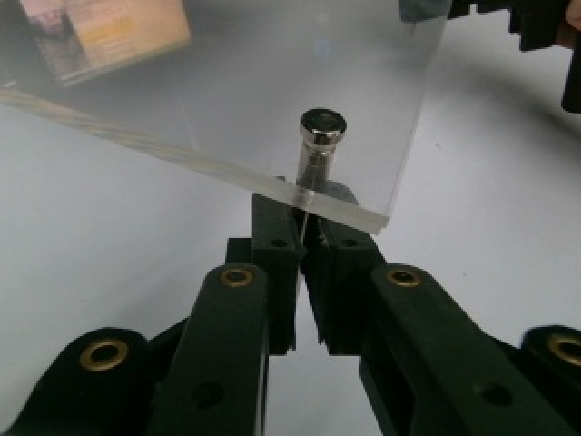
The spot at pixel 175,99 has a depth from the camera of 15.3 cm.
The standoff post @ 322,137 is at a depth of 7.7 cm.
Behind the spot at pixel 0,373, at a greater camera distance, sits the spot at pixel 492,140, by 14.8 cm.
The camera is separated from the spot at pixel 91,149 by 15.9 cm.
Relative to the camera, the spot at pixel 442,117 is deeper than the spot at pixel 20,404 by 14.6 cm.
